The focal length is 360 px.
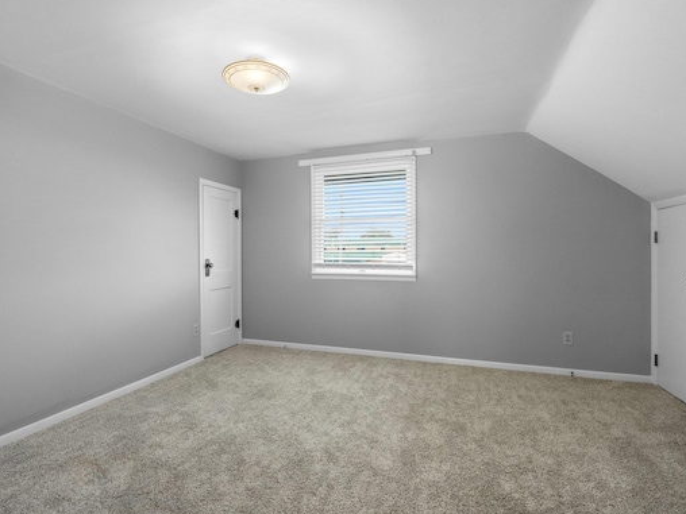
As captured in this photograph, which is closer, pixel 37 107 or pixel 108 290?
pixel 37 107

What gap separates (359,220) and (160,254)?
7.33ft

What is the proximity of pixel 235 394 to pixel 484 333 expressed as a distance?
8.52 feet

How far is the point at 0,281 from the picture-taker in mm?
2199

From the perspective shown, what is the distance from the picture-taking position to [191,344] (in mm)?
3849

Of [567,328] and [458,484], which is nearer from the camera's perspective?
[458,484]

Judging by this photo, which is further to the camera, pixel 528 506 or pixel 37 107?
pixel 37 107

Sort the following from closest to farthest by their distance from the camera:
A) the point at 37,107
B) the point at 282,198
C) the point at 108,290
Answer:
the point at 37,107, the point at 108,290, the point at 282,198

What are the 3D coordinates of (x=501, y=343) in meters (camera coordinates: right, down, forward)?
(1.65, 0.90, 3.84)

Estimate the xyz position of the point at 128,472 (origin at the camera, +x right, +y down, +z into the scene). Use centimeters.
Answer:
(-122, 123, 196)

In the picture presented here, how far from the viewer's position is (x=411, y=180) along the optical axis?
409 cm

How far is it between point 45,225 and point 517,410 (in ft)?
12.5

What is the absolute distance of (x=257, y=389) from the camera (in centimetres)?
320

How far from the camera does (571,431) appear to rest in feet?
8.37

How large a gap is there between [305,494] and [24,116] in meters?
3.02

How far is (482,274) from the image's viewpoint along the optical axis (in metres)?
3.88

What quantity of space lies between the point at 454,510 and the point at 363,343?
2.55 meters

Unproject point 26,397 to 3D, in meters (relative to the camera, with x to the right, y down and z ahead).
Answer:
(-2.19, 0.97, 2.33)

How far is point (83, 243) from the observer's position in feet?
8.93

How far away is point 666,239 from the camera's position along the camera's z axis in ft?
10.7

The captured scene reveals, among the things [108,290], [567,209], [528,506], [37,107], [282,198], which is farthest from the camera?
[282,198]

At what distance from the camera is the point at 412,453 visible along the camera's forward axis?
2.22 meters

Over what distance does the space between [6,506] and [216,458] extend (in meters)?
1.01
